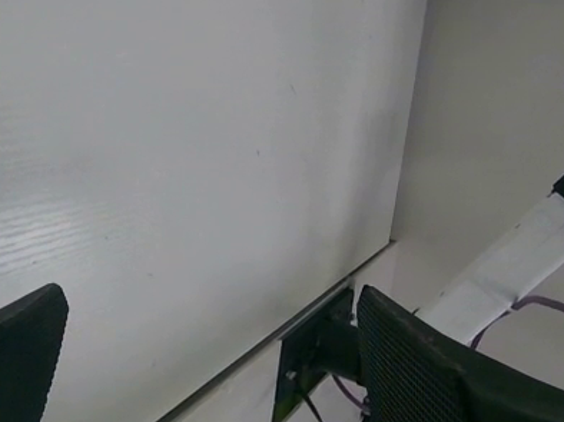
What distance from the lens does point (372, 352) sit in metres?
0.13

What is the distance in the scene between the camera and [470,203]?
84.3 cm

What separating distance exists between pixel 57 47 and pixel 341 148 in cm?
40.0

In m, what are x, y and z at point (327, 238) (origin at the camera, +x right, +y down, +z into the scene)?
(0.050, 0.031, 0.651)

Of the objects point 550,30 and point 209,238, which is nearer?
point 209,238

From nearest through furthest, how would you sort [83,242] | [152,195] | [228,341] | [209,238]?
[83,242] < [152,195] < [209,238] < [228,341]

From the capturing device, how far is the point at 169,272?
394mm

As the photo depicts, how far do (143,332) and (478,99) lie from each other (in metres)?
0.60

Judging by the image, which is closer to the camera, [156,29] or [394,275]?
[156,29]

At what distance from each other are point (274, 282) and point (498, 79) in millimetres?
451

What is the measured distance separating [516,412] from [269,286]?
475mm

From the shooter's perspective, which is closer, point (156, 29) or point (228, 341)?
point (156, 29)

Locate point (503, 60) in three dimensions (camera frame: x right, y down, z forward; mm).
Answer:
(291, -198, 777)

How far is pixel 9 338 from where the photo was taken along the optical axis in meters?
0.11

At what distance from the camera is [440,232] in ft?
2.87

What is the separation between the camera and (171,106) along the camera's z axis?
0.36 metres

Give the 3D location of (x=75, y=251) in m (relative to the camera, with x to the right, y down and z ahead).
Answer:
(-0.117, 0.023, 0.308)

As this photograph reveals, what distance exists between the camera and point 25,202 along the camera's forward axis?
27.2 centimetres

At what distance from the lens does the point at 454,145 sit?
0.83 meters

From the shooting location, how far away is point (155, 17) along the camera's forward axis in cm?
32.9

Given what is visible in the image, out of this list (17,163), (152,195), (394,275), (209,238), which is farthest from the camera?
(394,275)

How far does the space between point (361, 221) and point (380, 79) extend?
18.0cm

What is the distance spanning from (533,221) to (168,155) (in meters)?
0.36
